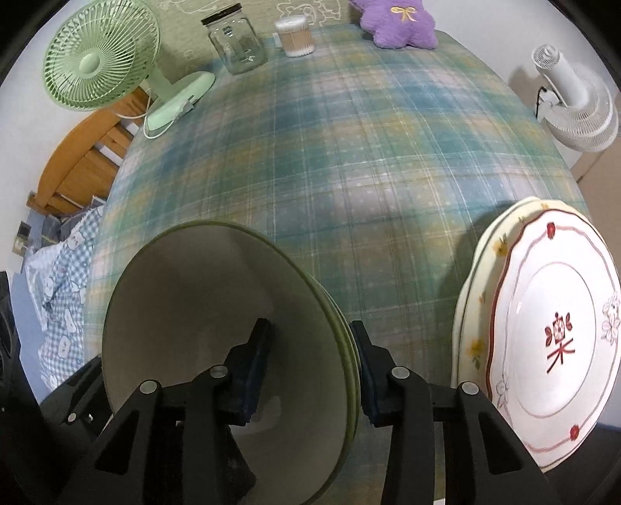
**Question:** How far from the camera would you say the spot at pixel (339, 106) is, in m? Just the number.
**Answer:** 0.227

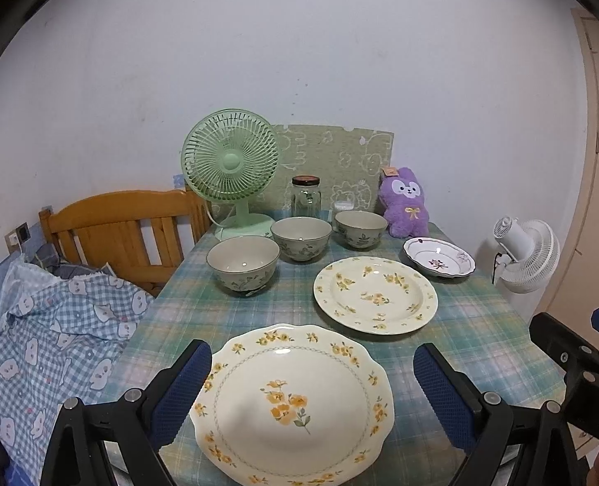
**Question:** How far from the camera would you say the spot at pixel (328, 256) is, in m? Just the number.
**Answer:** 0.557

